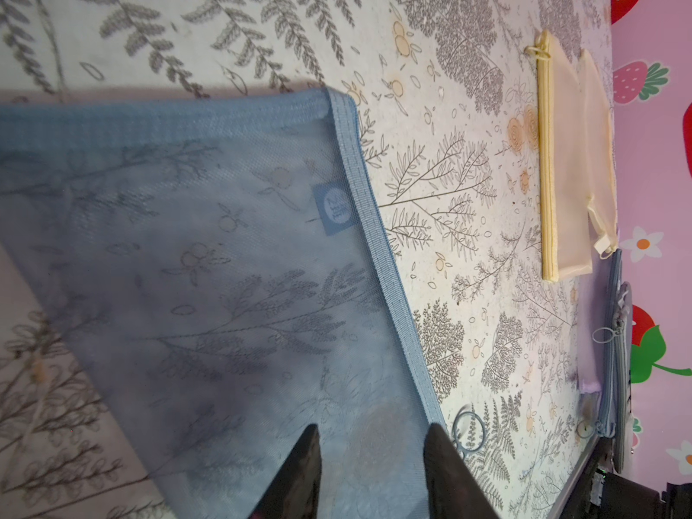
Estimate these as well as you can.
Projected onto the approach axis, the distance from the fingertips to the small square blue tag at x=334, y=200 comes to 70 millimeters.
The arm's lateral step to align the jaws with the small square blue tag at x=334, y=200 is 20 millimeters left.
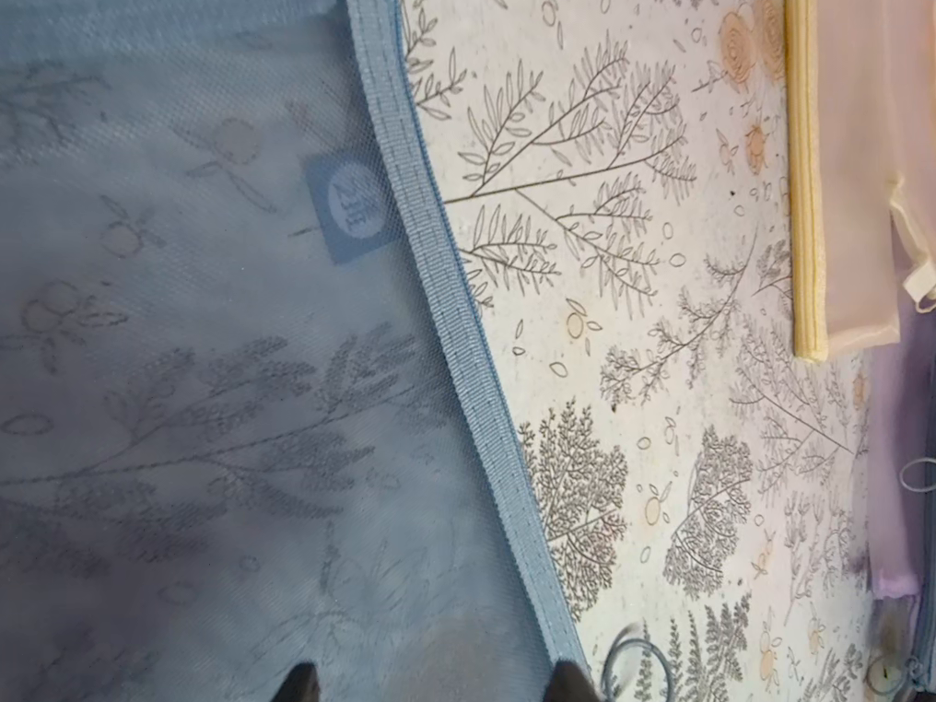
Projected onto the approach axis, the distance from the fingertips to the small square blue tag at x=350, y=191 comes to 70 millimeters.
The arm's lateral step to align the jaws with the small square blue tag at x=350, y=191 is 20 millimeters left.
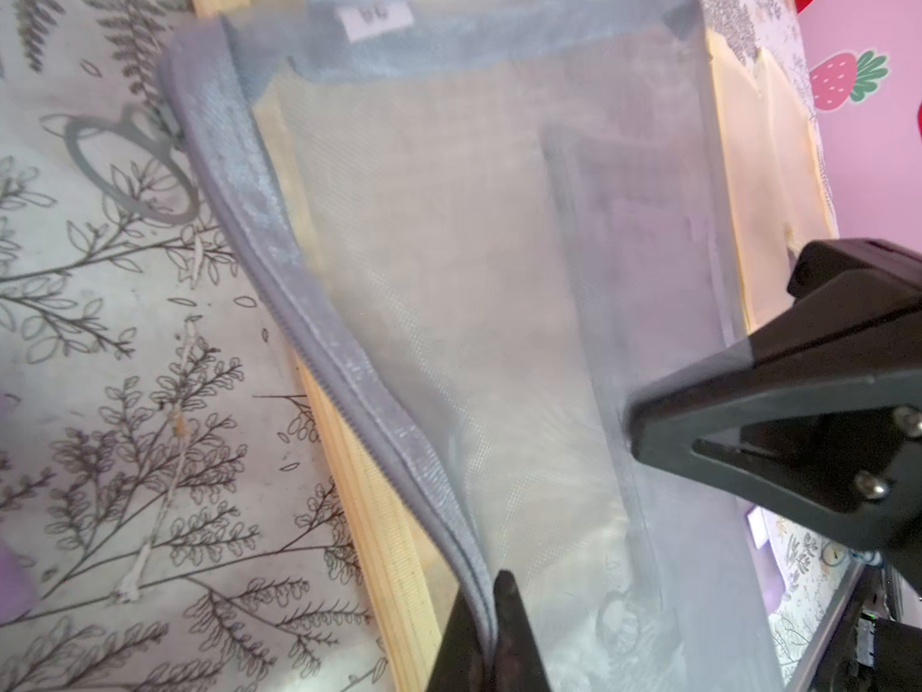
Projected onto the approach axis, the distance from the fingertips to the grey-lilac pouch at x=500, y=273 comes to 83 millimeters.
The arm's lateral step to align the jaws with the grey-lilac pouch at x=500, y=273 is 3 millimeters right.
